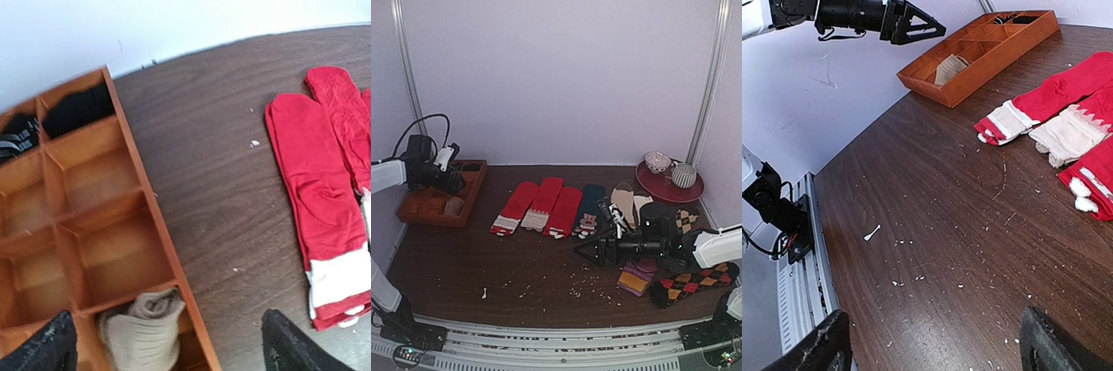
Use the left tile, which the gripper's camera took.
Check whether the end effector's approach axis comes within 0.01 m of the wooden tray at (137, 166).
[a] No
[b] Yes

a

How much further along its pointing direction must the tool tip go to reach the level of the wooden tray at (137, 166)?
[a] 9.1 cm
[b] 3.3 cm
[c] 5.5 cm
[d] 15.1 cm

d

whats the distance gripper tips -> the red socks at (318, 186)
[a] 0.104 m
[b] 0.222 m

b

